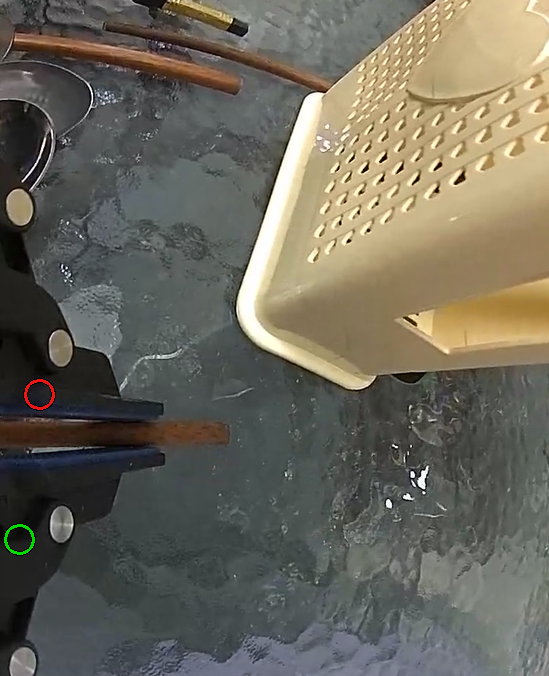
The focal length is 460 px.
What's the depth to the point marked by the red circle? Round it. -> 7 cm
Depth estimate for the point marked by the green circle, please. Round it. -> 6 cm
